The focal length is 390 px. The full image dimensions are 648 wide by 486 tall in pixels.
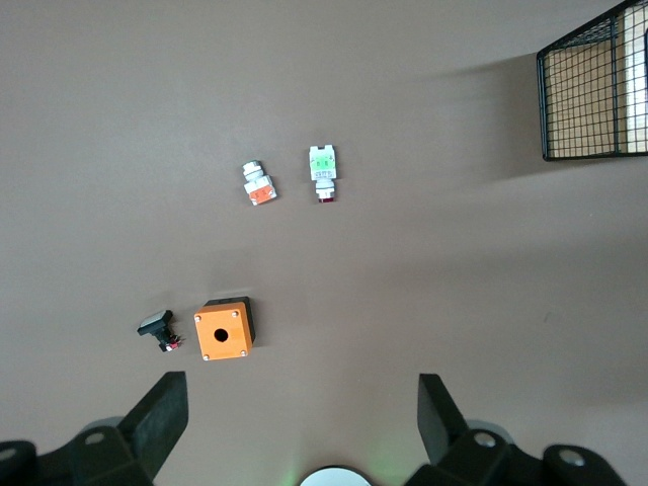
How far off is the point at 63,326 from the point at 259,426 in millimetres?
378

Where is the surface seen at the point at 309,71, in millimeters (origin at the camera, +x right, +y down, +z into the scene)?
(-26, -259, 576)

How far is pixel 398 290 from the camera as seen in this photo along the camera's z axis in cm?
63.9

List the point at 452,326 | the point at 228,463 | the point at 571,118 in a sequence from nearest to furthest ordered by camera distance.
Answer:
1. the point at 571,118
2. the point at 452,326
3. the point at 228,463

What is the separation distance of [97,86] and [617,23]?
67.8 cm

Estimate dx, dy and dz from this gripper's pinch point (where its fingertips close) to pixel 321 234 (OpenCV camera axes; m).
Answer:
(0.001, -0.083, 0.458)

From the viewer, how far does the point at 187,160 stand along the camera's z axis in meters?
0.603

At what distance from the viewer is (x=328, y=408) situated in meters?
0.683

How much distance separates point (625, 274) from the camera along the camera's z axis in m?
0.627

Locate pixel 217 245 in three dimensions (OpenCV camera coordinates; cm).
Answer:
(-17.6, -0.3, 62.9)

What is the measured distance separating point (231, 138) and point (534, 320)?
0.568 meters

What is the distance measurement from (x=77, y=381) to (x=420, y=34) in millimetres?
796

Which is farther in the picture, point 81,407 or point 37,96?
point 81,407

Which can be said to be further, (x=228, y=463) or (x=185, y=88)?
(x=228, y=463)

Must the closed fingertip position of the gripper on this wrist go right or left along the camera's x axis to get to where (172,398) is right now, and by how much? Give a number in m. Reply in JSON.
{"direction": "left", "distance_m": 0.044}

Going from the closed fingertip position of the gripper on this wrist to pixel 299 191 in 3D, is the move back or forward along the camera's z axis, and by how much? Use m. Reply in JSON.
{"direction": "forward", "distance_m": 0.446}

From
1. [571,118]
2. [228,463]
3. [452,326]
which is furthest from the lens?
[228,463]

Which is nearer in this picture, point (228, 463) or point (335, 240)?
point (335, 240)

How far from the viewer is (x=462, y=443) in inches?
4.15

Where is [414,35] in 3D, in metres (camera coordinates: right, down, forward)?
(0.127, -0.306, 0.564)

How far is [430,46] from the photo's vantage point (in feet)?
1.859

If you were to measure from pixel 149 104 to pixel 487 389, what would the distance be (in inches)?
28.22

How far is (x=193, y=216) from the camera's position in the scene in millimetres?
620

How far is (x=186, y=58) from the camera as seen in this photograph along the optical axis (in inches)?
22.61

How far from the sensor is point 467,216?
61.4 cm

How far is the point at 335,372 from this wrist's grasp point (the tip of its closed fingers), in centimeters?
52.7

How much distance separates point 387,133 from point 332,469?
585 mm
